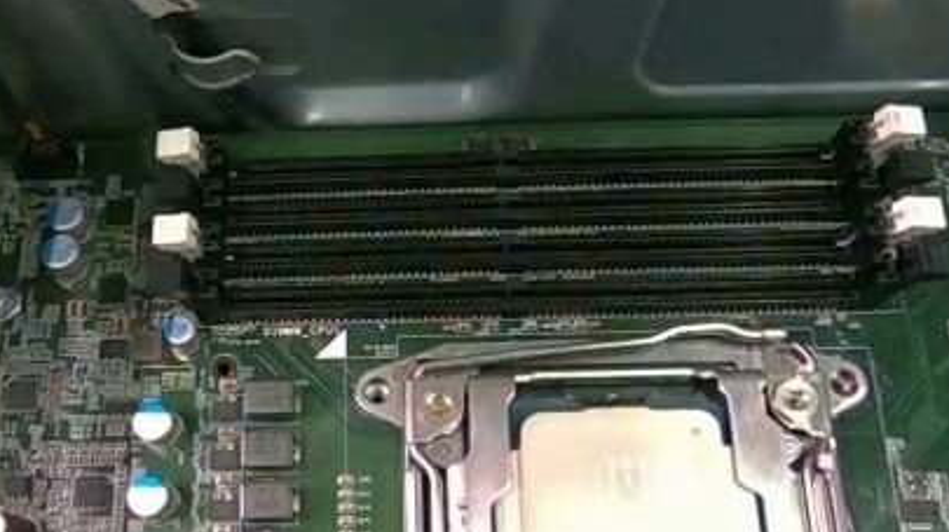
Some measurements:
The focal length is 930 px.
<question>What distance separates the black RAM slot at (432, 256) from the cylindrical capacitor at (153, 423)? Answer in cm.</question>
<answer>About 6.7 cm</answer>
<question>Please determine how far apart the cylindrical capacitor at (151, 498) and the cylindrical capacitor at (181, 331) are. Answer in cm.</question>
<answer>About 3.5 cm</answer>
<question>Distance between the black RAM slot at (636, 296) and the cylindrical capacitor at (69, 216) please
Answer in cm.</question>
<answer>About 12.1 cm</answer>
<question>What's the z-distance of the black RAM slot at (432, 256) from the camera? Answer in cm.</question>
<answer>About 19.6 cm</answer>
